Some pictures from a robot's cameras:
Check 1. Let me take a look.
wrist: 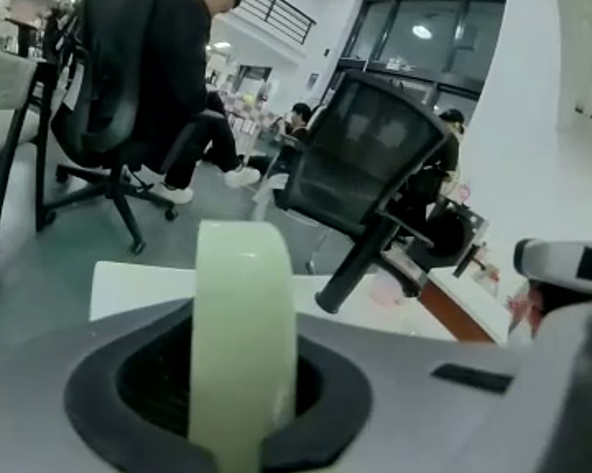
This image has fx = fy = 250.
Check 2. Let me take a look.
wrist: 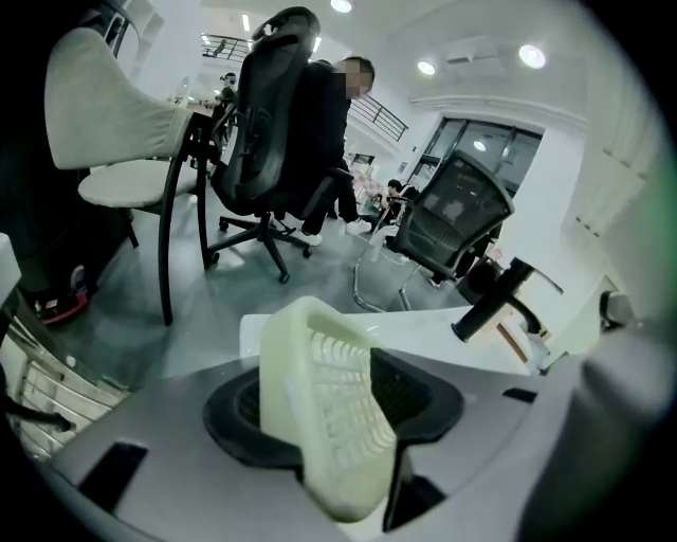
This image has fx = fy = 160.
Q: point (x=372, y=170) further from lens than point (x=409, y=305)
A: yes
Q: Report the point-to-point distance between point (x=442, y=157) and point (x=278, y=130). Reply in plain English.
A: From point (x=442, y=157) to point (x=278, y=130) it is 5.96m.
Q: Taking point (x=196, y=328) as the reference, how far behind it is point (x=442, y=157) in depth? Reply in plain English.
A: The front-to-back separation from point (x=196, y=328) back to point (x=442, y=157) is 3.47m.
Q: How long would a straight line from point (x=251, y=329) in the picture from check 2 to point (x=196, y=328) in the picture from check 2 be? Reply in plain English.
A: The vector from point (x=251, y=329) in the picture from check 2 to point (x=196, y=328) in the picture from check 2 has a length of 0.58m.
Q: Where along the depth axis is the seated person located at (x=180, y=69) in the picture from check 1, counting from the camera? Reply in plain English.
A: The image puts the seated person located at (x=180, y=69) in the picture from check 1 at a depth of 0.53m.
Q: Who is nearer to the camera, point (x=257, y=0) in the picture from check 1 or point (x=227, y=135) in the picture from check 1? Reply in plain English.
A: Comparing how far point (x=257, y=0) in the picture from check 1 and point (x=227, y=135) in the picture from check 1 are from the camera, the nearer is point (x=227, y=135) in the picture from check 1.
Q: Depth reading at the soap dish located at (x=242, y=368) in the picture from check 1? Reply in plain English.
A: The distance from the camera to the soap dish located at (x=242, y=368) in the picture from check 1 is 0.07m.
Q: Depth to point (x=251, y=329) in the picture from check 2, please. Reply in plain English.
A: The camera sees point (x=251, y=329) in the picture from check 2 at a depth of 0.11m.
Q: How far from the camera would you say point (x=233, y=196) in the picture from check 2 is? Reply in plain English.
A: The range from the camera to point (x=233, y=196) in the picture from check 2 is 0.53m.
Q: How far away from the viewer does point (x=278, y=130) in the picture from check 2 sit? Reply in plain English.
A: In camera coordinates, point (x=278, y=130) in the picture from check 2 has a depth of 0.41m.
